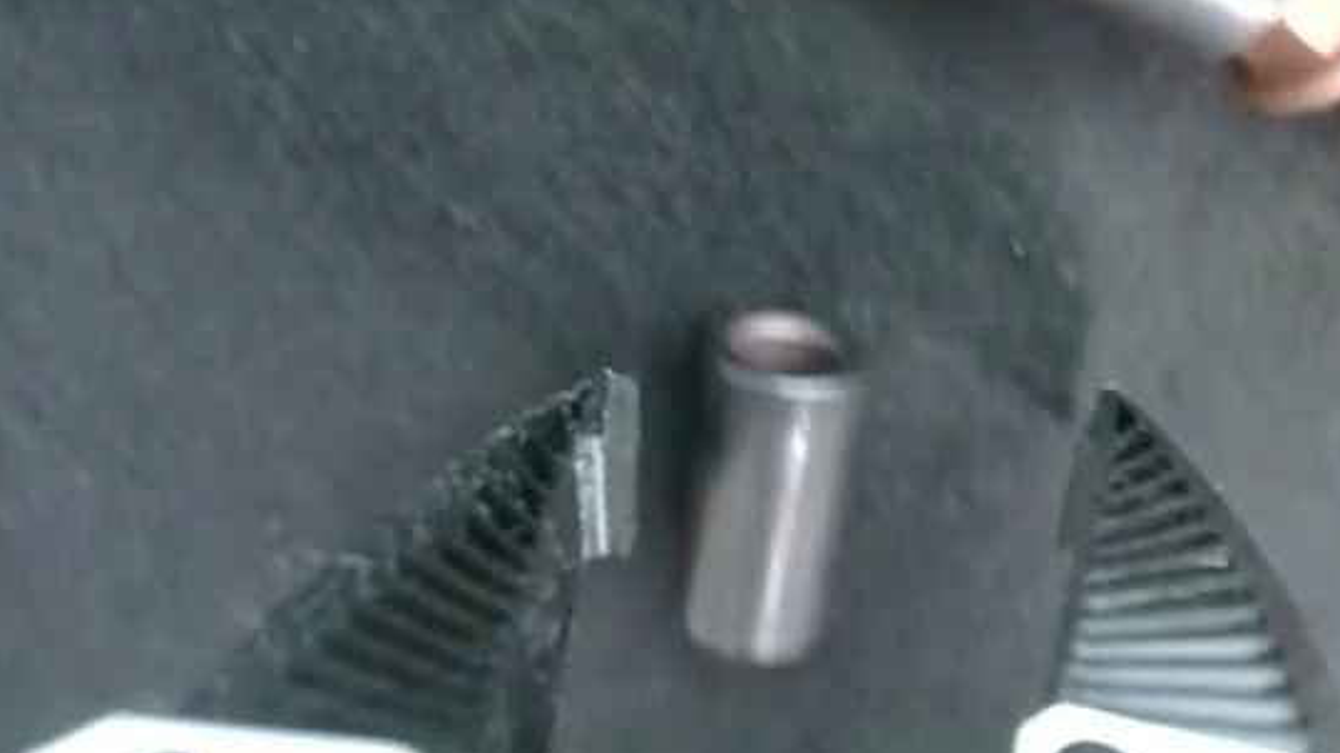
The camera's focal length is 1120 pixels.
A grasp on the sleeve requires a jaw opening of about 16 mm.
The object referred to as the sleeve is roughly 41 mm long.
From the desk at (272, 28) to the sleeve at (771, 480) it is 70 mm.
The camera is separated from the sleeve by 121 mm.
